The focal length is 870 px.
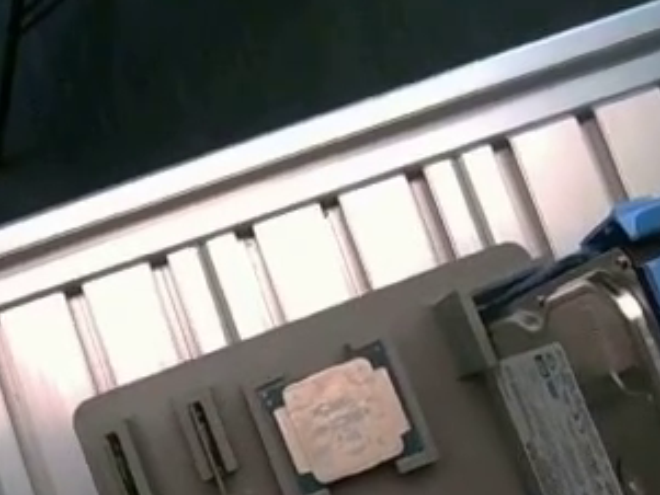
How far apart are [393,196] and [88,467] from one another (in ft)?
0.59

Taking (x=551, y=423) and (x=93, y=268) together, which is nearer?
(x=551, y=423)

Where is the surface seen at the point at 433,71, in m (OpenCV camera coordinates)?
(0.141, -0.246, 1.306)

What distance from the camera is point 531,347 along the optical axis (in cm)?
30.6

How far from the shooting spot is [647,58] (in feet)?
1.39

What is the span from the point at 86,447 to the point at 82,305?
65mm

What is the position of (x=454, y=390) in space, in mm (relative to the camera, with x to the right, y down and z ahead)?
(52, 61, 372)

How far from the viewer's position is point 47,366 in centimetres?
36.4

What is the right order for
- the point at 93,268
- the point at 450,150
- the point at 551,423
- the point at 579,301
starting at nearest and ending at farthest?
the point at 579,301 < the point at 551,423 < the point at 93,268 < the point at 450,150

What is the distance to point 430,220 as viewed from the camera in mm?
399

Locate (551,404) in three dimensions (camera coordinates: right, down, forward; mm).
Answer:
(75, 54, 305)

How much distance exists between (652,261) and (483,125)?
0.19 meters

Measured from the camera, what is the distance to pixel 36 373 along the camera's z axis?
362mm

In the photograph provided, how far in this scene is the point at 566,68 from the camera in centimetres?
42.0

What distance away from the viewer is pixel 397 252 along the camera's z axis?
39.1 centimetres

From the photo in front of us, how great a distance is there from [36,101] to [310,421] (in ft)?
3.36

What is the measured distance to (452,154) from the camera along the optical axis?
1.331 feet

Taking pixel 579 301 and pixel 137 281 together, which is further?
pixel 137 281

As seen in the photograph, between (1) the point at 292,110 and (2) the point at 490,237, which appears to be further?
(1) the point at 292,110

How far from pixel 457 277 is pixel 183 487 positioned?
0.15 m

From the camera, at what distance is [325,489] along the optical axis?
34.6 centimetres

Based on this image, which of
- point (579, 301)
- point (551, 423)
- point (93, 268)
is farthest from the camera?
point (93, 268)

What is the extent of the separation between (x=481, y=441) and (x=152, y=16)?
1.06m
